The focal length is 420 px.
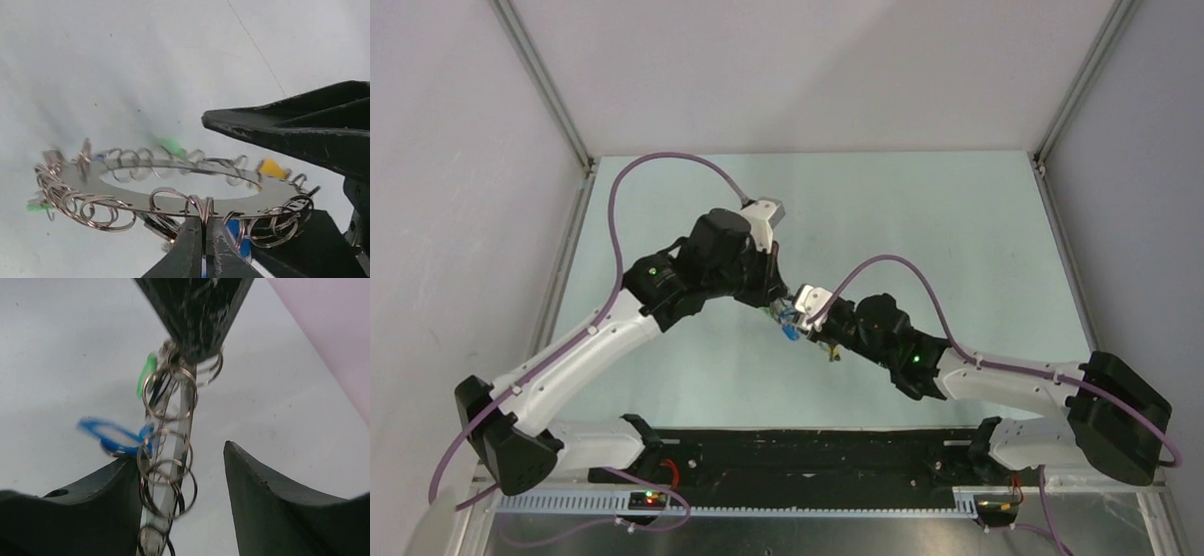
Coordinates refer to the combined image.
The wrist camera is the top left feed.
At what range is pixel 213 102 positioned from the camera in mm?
391

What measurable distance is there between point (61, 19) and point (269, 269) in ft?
0.892

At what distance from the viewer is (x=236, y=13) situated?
402mm

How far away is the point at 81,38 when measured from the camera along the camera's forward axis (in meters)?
0.364

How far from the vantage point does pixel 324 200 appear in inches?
16.45

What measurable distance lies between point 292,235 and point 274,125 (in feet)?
0.178

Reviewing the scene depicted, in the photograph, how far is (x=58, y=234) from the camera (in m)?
0.349

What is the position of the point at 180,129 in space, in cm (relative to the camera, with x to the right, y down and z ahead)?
(-0.3, -0.8, 38.1)

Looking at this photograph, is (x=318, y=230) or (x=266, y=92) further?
(x=266, y=92)

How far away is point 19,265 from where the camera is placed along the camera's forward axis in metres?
0.340

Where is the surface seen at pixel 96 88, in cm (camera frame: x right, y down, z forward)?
(-7.3, -4.2, 36.4)

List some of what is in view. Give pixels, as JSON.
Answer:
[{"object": "keyring", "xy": [131, 191]}]

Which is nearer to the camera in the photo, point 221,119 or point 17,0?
point 221,119

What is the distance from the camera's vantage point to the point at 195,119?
0.385 meters

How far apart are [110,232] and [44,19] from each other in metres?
0.182

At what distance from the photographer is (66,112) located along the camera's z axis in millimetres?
356

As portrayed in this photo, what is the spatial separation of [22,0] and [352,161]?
302 mm
